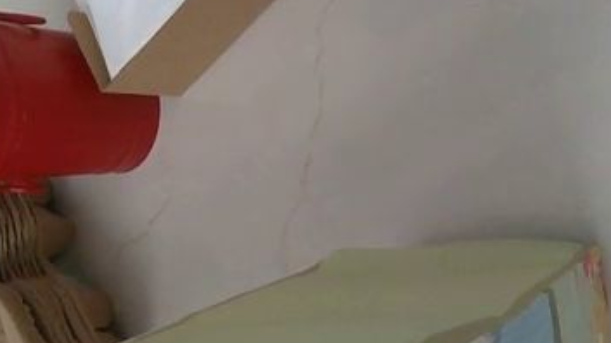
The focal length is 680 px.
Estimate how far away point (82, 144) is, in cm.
41.1
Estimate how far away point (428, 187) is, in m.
0.35
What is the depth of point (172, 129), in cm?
44.4
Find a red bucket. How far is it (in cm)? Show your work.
Position in the image: (47, 118)
Opposite edges: (28, 16), (28, 189)
Size in the image = 189 - 16 = 173 px
Actual size ≈ 10.3 cm
Depth = focal length * actual size / size in the image = 680 * 10.3 / 173 = 40.5 cm
